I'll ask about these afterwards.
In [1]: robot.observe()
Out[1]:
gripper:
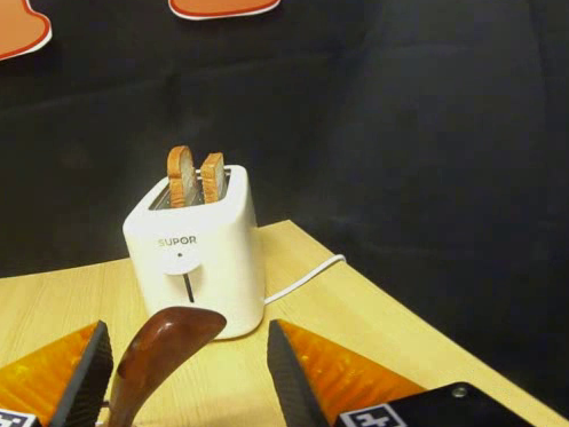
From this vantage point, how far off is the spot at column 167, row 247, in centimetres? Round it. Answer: 32 cm.
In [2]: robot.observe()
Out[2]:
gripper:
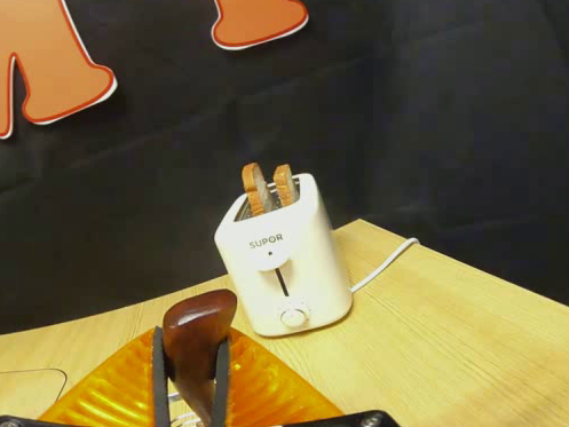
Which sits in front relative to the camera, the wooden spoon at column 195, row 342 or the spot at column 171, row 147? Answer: The wooden spoon at column 195, row 342.
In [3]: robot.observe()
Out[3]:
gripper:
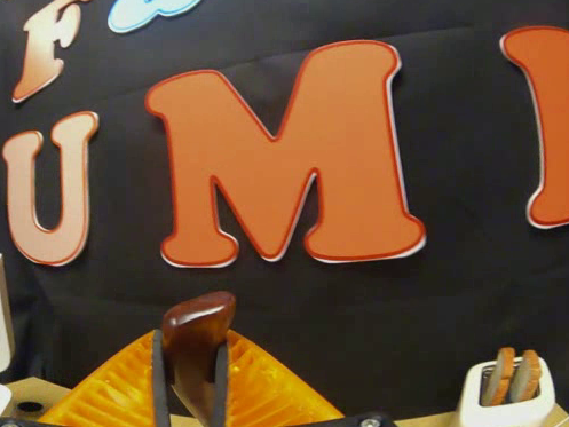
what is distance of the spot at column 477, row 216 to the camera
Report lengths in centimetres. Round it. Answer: 41 cm.
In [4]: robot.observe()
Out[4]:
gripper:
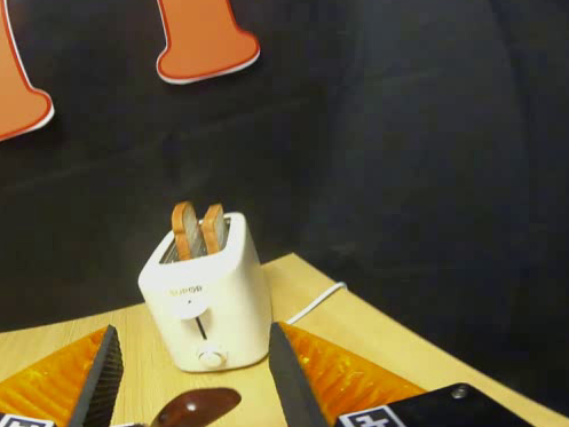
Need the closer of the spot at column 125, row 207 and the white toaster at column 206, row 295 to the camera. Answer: The white toaster at column 206, row 295.
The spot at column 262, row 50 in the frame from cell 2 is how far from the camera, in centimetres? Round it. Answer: 53 cm.
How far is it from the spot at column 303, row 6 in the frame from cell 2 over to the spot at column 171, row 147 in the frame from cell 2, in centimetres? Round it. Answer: 35 cm.
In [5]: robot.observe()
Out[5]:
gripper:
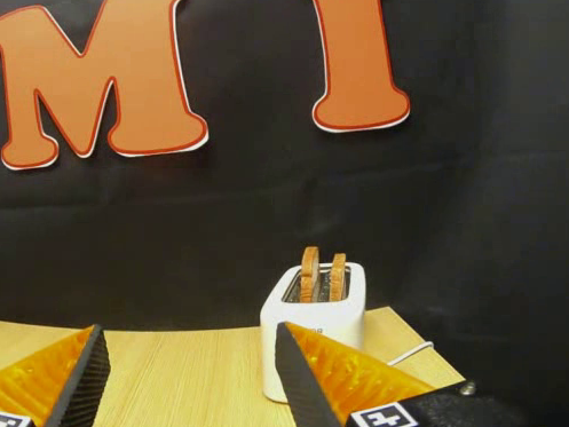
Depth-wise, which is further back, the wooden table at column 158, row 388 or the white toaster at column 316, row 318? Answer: The wooden table.
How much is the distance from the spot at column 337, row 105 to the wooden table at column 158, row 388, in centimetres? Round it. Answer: 58 cm.
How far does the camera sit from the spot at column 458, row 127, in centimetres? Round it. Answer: 56 cm.
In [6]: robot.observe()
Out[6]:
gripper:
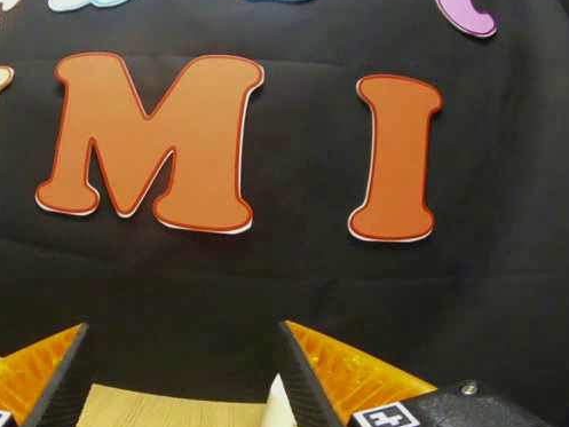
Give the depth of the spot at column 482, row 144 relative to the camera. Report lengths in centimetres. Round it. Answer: 61 cm.
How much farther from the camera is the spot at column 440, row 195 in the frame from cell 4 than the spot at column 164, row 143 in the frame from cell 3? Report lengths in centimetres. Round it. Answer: 19 cm.
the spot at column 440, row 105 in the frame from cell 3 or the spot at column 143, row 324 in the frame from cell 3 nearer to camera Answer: The spot at column 440, row 105 in the frame from cell 3.
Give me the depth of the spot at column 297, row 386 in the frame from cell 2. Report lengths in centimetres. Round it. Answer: 10 cm.
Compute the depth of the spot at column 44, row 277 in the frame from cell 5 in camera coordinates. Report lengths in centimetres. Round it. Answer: 58 cm.
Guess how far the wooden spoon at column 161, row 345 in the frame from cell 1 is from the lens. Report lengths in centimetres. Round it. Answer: 11 cm.
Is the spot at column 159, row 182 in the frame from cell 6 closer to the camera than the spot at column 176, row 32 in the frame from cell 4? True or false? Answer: False.
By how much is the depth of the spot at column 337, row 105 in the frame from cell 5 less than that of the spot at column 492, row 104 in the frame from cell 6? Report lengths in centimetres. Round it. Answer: 9 cm.
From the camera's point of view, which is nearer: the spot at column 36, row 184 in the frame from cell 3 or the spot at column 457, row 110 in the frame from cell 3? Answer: The spot at column 457, row 110 in the frame from cell 3.
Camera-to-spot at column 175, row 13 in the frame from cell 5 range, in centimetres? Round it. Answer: 46 cm.
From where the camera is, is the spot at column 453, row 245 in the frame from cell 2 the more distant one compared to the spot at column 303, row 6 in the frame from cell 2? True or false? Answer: True.
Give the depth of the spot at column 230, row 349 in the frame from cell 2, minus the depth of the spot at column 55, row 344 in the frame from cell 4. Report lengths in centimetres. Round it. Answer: -41 cm.
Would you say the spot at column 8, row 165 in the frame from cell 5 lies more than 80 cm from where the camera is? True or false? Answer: False.
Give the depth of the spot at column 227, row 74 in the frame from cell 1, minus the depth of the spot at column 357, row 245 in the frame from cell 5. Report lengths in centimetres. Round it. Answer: -14 cm.
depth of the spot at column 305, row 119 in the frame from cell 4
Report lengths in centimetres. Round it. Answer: 60 cm.
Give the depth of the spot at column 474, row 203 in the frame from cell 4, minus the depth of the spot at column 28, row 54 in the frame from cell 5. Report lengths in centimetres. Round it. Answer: 19 cm.
